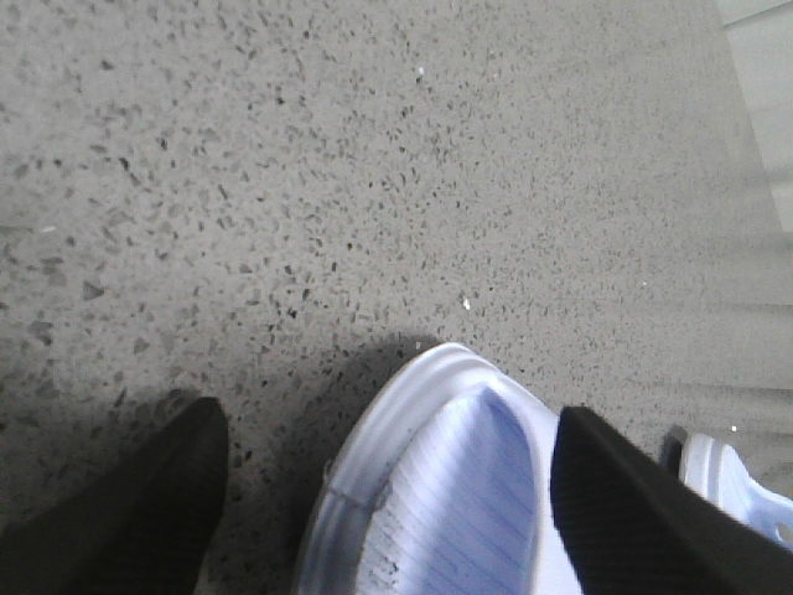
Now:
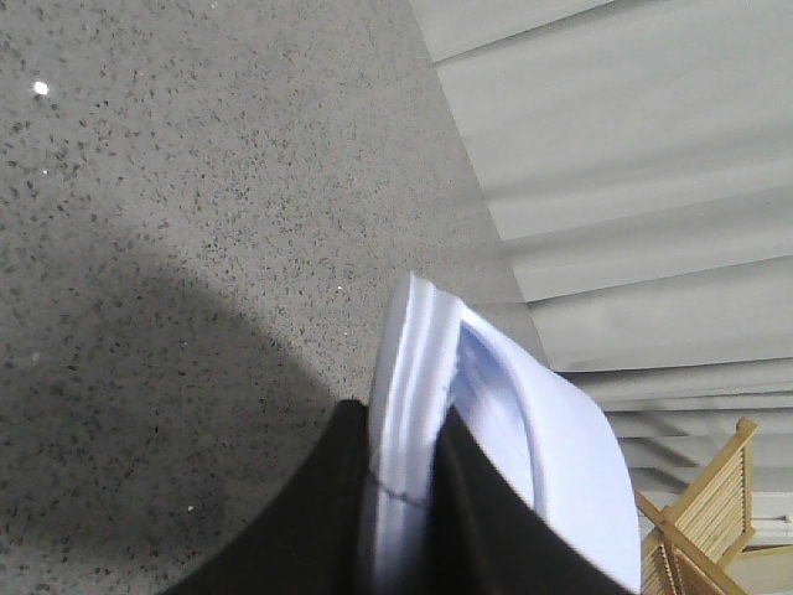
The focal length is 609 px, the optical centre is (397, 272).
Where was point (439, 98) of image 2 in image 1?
[729, 66]
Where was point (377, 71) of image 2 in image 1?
[677, 37]
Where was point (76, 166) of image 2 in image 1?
[446, 151]
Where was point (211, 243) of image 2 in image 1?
[543, 232]
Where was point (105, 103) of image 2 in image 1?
[467, 84]
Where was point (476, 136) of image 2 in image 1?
[767, 109]
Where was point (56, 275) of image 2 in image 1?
[432, 263]
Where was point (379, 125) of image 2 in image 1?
[679, 99]
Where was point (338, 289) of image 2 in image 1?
[643, 284]
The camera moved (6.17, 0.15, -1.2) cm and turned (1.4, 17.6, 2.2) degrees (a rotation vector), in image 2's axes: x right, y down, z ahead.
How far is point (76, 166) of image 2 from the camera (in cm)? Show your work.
In image 1: (446, 151)
Lens distortion: small
Corrected for the turn = (446, 151) rotated by (-1.4, -17.6, -2.2) degrees = (252, 166)
Parallax in x = 252 - 76 = 176 px
Pixels from centre = 252 - 397 = -145 px
Depth = (focal length * move right - pixels from centre * move ahead) / parallax = (609 * 6.17 - (-145) * (-1.2)) / 176 = (3757.53 - 174) / 176 = 3583.53 / 176 = 20.4 cm
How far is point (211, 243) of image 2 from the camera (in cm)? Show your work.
In image 1: (543, 232)
Lens distortion: small
Corrected for the turn = (543, 232) rotated by (-1.4, -17.6, -2.2) degrees = (352, 246)
Parallax in x = 352 - 211 = 141 px
Pixels from centre = 352 - 397 = -45 px
Depth = (focal length * move right - pixels from centre * move ahead) / parallax = (609 * 6.17 - (-45) * (-1.2)) / 141 = (3757.53 - 54) / 141 = 3703.53 / 141 = 26.3 cm
